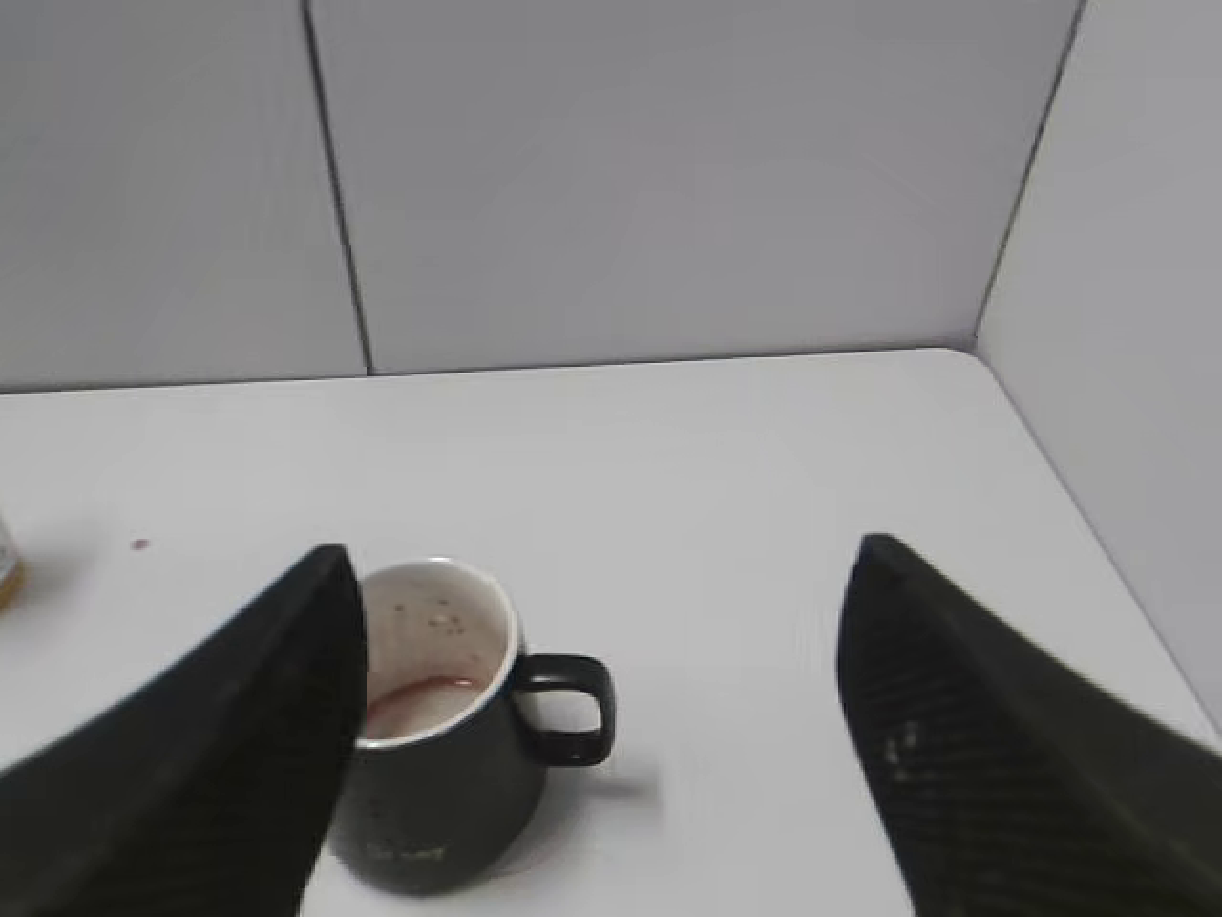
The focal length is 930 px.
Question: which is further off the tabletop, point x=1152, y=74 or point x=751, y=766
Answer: Point x=1152, y=74

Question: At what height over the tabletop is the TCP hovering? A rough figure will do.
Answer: 249 millimeters

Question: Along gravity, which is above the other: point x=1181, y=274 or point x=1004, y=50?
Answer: Point x=1004, y=50

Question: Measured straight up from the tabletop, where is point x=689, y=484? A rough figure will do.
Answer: 0 millimeters

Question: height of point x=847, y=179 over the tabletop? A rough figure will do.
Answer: 118 millimeters

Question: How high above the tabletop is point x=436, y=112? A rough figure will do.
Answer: 166 millimeters

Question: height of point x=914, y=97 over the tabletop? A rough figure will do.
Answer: 163 millimeters

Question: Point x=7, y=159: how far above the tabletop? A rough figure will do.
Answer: 149 millimeters

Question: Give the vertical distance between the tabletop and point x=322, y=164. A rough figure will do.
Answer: 140 millimeters

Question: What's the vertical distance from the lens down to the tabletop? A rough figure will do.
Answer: 345 millimeters

